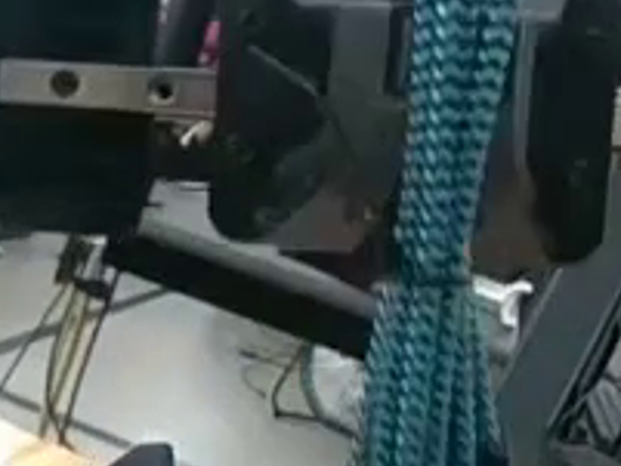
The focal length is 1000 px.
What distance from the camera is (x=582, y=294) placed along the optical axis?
520mm

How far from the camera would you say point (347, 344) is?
904 mm

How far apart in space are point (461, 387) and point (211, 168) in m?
0.081

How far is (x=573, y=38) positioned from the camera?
189mm

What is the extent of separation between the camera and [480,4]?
0.132 meters

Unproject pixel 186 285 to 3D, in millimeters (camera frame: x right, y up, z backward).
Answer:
(-117, -51, -942)

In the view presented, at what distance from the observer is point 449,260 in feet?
0.430

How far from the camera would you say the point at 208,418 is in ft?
9.802

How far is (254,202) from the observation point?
190 mm

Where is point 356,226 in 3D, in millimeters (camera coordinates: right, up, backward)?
(8, 1, -180)

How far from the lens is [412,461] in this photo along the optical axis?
130 millimetres

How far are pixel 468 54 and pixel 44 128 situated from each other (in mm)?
112

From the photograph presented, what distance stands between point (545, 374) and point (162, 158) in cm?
34.4

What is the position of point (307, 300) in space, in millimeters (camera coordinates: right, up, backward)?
(-4, -62, -901)

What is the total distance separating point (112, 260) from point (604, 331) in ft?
1.829

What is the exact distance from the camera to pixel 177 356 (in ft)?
11.329
